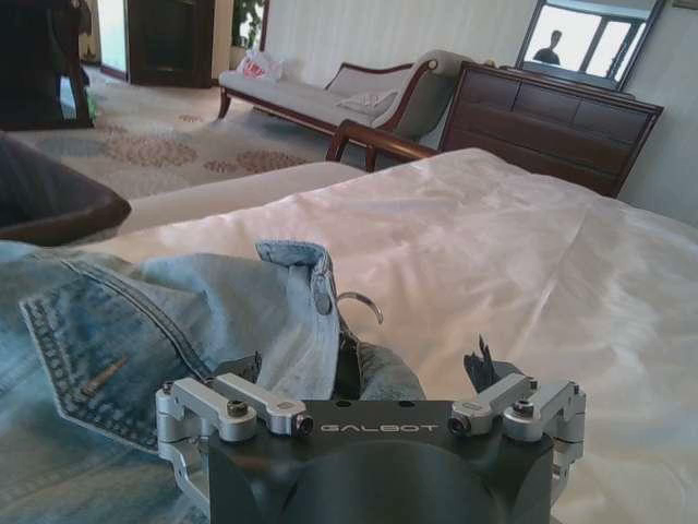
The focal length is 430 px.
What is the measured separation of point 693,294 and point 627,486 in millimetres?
568

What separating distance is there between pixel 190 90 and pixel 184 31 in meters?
0.562

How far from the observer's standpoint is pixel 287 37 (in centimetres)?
394.7

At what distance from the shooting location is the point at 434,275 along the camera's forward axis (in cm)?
58.0

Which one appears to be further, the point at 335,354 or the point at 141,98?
the point at 141,98

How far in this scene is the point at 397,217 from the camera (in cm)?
76.5

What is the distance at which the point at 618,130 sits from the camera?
240.4 cm

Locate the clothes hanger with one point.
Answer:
(362, 301)

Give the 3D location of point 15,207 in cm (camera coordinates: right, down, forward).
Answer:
(-46.3, -8.0, 59.4)

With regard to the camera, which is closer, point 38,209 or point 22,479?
point 22,479

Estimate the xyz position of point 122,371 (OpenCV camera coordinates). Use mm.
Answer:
(-150, 73, 287)

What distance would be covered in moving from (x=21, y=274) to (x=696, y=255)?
1211mm

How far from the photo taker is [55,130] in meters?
2.637

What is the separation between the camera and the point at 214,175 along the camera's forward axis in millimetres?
2530

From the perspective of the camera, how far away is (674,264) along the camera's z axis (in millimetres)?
860

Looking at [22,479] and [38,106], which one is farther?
[38,106]

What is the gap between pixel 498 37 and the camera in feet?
9.873

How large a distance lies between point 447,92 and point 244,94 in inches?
63.31
